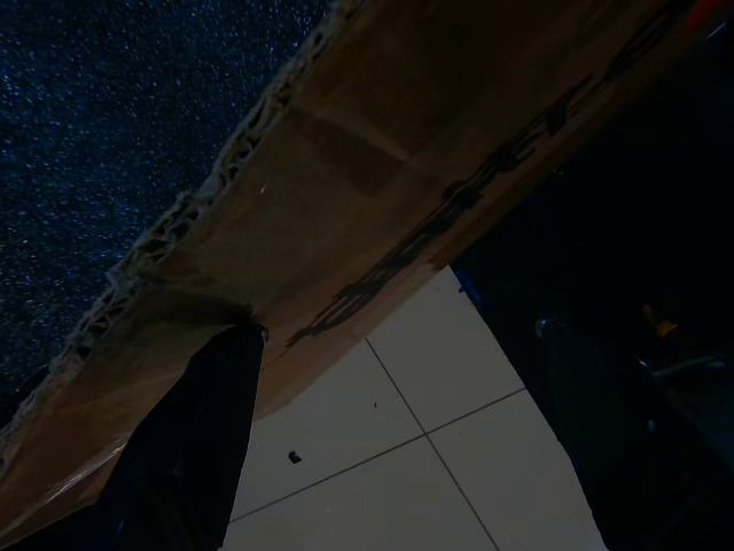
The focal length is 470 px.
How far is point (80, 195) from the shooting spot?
0.153m

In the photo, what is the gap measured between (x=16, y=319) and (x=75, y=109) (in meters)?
0.072

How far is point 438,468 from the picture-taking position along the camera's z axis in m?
0.732

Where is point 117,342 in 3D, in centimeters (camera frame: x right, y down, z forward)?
(-3.9, 1.1, 7.0)

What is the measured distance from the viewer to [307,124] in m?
0.060

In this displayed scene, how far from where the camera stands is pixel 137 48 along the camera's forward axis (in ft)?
0.488

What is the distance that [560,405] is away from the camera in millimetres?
98

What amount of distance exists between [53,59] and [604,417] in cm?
18.8

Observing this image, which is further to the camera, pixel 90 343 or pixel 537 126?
pixel 537 126

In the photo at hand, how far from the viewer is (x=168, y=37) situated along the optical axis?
0.146 metres

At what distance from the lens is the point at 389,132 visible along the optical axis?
0.072 m

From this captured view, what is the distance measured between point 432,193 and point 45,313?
0.434 feet

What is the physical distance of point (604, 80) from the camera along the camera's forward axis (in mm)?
129

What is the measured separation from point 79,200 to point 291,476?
0.790 metres

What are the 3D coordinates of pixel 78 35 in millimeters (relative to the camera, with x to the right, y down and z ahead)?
(-97, -78, 150)

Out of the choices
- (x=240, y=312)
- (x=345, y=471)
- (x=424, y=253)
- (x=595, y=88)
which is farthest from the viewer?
(x=345, y=471)

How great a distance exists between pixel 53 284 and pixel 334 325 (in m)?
0.096

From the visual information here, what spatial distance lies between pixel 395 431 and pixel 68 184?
0.680 m

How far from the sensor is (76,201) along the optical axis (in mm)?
153

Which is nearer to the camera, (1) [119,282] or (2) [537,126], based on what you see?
(1) [119,282]

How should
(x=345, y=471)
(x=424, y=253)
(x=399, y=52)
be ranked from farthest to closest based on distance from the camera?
(x=345, y=471)
(x=424, y=253)
(x=399, y=52)

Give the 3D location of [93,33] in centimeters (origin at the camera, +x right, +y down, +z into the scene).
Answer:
(-9.1, -7.8, 15.0)
